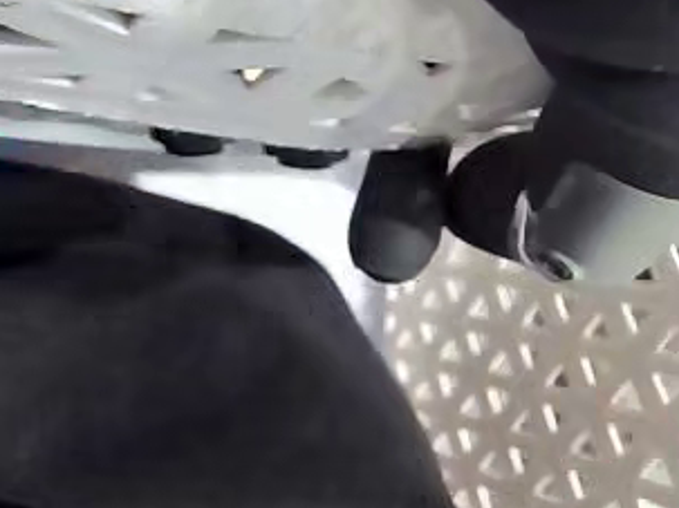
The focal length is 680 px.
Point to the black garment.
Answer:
(36,435)

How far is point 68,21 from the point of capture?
7.1 centimetres

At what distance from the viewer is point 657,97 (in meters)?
0.07

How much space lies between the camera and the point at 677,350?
0.16 metres

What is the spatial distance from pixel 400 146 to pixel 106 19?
0.233ft

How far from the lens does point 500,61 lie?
98 millimetres

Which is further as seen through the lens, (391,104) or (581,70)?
(391,104)

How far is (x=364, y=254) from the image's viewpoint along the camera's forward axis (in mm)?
135

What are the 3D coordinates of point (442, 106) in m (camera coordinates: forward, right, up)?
(0.112, 0.016, 0.024)

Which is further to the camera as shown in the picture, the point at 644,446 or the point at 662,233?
the point at 644,446

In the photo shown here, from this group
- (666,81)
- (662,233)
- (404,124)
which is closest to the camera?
(666,81)

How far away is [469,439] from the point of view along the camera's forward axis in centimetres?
20.2

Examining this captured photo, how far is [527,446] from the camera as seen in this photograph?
18.5 cm

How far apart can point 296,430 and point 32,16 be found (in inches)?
3.46

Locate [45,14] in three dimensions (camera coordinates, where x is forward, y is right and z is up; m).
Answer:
(0.069, -0.032, 0.026)

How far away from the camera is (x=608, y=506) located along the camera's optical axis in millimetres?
169

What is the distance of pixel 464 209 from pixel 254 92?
0.05 m
